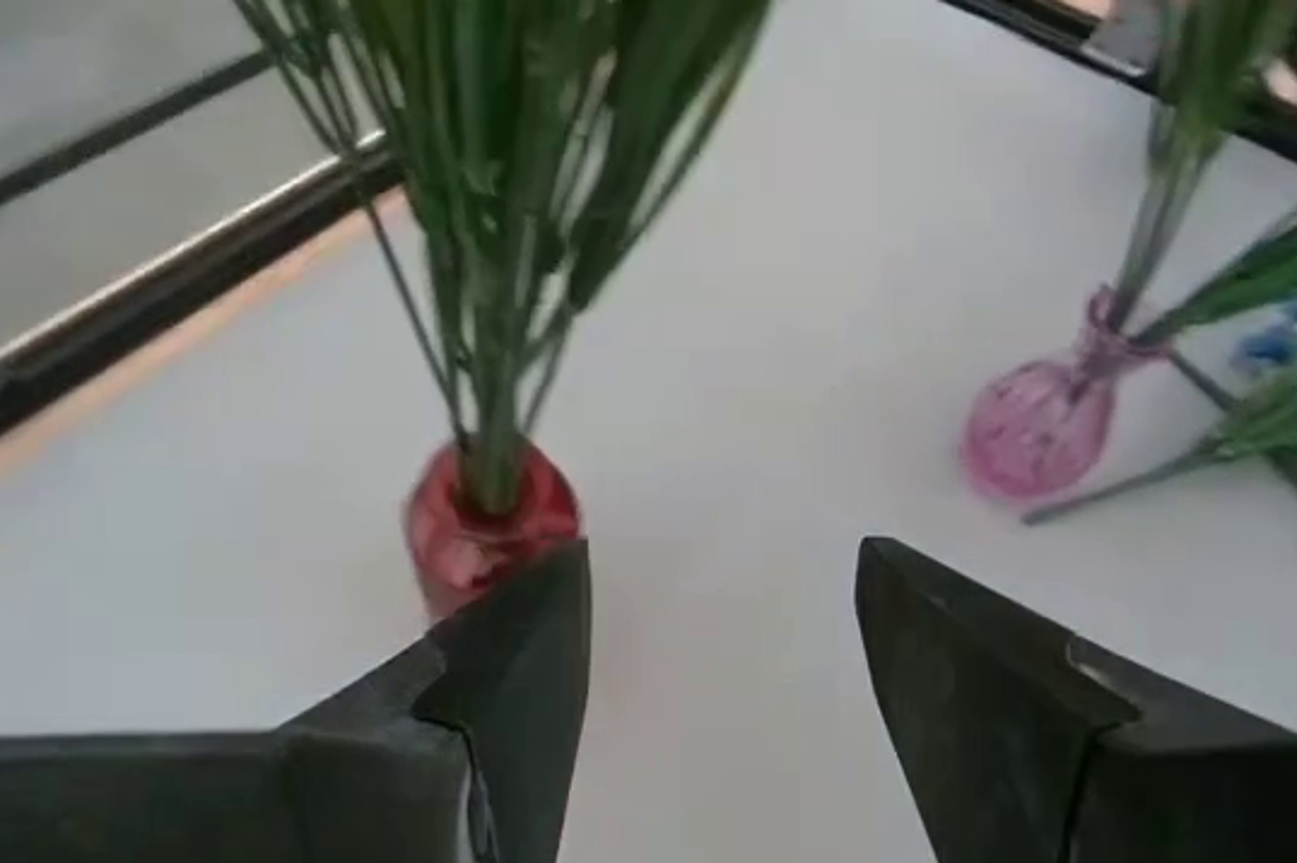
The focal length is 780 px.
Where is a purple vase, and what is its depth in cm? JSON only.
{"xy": [1040, 423], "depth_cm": 35.3}
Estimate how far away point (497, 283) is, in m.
0.152
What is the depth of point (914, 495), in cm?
39.1
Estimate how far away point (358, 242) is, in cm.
43.2
